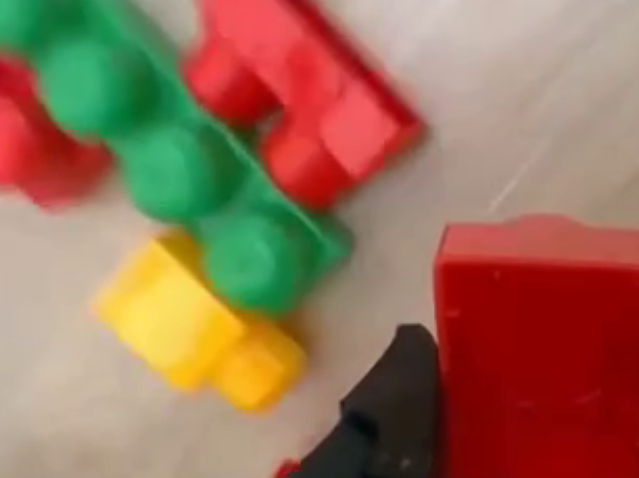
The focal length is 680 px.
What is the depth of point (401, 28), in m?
0.20
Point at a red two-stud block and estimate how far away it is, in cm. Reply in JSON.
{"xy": [274, 59], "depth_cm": 17.2}
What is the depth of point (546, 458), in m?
0.09
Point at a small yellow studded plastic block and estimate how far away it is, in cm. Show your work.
Pixel: (214, 347)
Opposite edges: (128, 261), (272, 404)
Span in pixels = √((272 − 128)² + (404 − 261)²) = 203 px
True span ≈ 5.9 cm
Distance = focal length × true span / span in pixels = 680 × 5.9 / 203 = 19.8 cm
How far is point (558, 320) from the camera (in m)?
0.08
